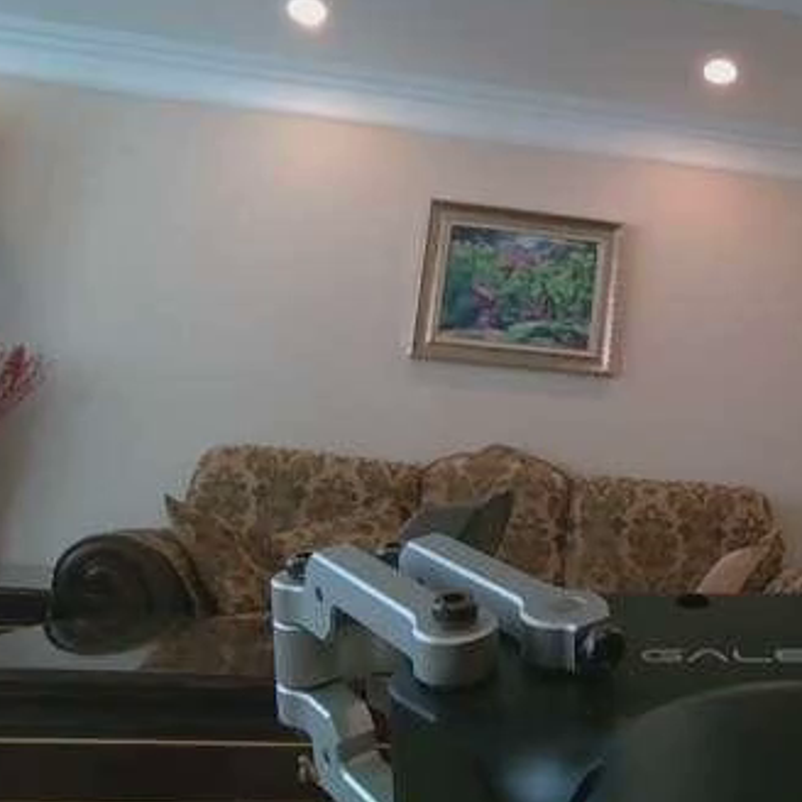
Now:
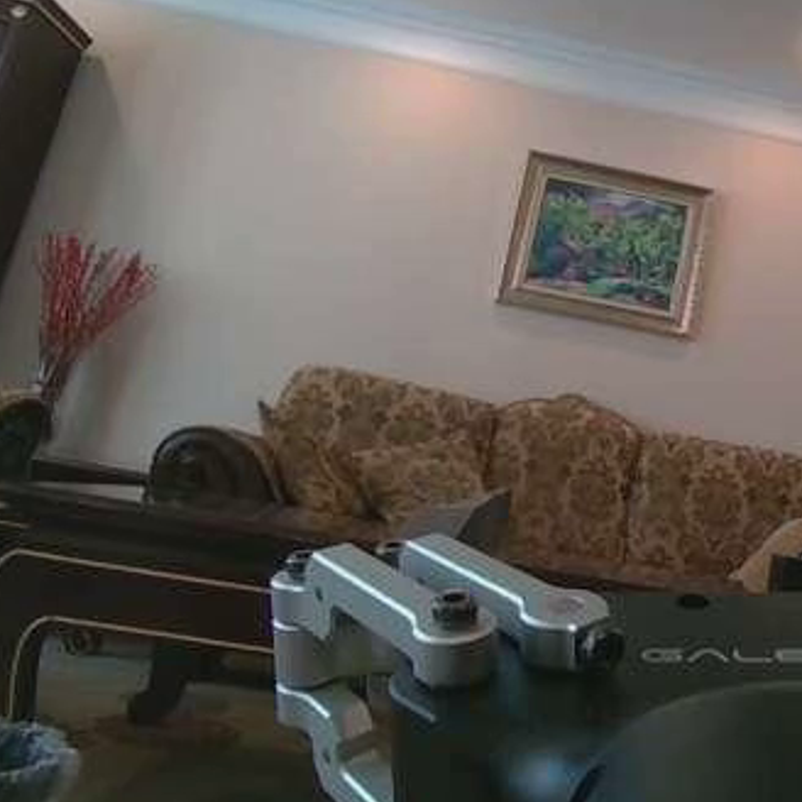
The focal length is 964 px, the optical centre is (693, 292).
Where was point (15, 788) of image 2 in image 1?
out of view
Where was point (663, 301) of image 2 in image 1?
[582, 341]
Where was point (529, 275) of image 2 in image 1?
[442, 327]
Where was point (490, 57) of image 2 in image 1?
[381, 106]
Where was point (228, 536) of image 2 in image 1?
[137, 691]
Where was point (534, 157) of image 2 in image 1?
[436, 206]
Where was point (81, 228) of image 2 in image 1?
out of view
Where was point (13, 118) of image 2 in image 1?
out of view
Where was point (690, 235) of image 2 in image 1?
[603, 271]
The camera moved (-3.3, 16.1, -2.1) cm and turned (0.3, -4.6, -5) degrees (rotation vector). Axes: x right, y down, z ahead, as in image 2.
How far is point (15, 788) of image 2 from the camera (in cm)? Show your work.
Match in image 1: out of view, so can't triangulate
Depth by eye ≈ 100.8 cm
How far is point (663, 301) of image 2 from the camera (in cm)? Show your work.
Match in image 1: (582, 341)
Lens distortion: small
Corrected for the turn = (582, 341) rotated by (-0.3, 4.6, 5) degrees = (656, 339)
Shift in y = 339 − 301 = 38 px
Pixels from centre = 339 − 292 = 47 px
Depth = (focal length × move down − pixels from centre × move ahead) / shift = (964 × 16.1 − 47 × (-2.1)) / 38 = (15520.4 − (-98.7)) / 38 = 15619.1 / 38 = 411.0 cm
